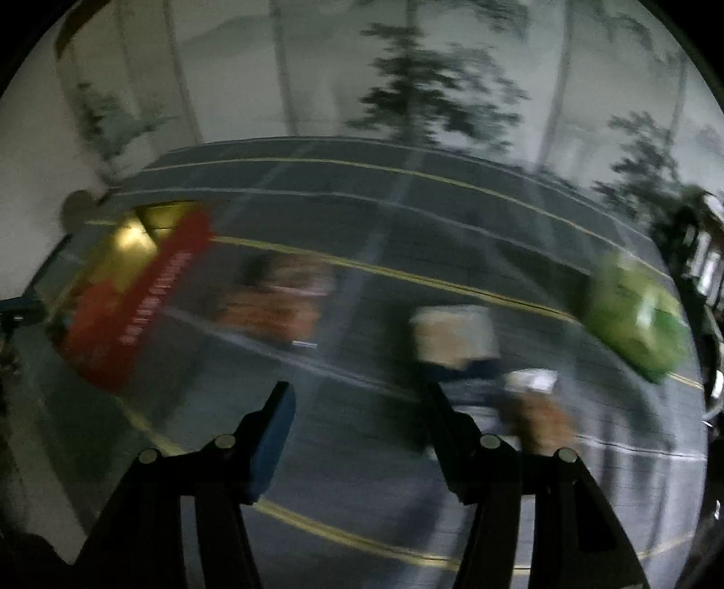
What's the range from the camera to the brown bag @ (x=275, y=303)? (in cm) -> I'd say 21.9 cm.
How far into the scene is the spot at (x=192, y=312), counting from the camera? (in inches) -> Approximately 9.5 in.
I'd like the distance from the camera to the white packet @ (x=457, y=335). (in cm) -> Depth: 20.0 cm.
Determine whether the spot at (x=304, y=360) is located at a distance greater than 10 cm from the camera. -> Yes.
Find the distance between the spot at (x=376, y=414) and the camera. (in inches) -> The depth is 7.3 in.
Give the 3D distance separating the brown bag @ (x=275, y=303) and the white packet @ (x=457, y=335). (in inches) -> approx 5.7 in
